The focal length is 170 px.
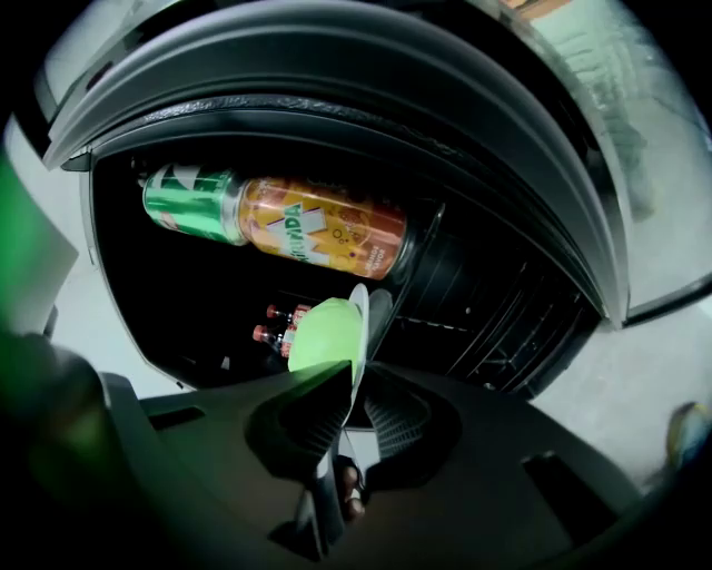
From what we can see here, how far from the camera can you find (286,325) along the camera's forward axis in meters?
0.308

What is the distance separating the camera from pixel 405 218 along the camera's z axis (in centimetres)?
10.2

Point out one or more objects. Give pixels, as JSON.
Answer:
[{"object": "green can", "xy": [187, 204]}, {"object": "orange can", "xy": [324, 233]}]

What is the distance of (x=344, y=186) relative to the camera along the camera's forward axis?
0.308ft

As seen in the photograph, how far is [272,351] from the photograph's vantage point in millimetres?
289

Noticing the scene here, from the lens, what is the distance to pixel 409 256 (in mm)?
110
